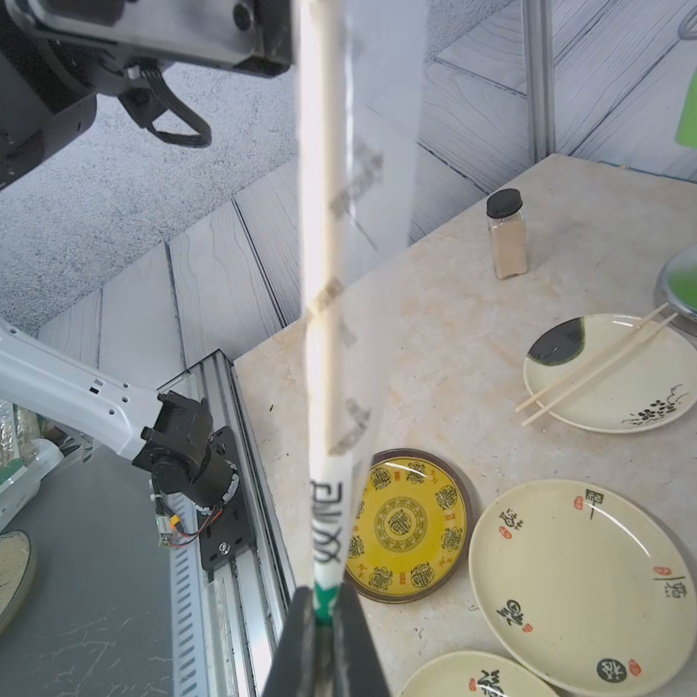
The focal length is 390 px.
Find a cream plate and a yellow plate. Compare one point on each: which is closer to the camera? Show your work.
Cream plate: at (580, 579), depth ≈ 31.4 cm
Yellow plate: at (410, 538), depth ≈ 38.6 cm
Comparison: 31.4 < 38.6
Closer to the camera: cream plate
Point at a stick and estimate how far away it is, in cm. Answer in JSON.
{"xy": [615, 344], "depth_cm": 42.2}
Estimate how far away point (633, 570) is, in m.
0.302
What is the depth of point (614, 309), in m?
0.459
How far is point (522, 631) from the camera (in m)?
0.305
